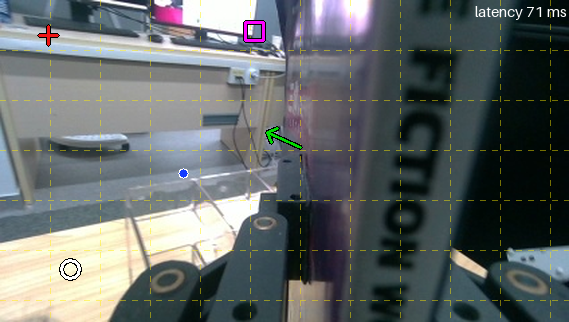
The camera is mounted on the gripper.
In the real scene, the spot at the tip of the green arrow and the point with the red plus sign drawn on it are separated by 1.21m, point to point.
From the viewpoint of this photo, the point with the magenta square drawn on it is 1.86m away.
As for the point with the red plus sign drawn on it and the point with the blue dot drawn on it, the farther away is the point with the blue dot drawn on it.
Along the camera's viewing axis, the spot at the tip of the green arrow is 1.99m out.
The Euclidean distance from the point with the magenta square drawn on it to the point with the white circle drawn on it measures 1.77m.
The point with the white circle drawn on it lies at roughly 0.38m from the camera.
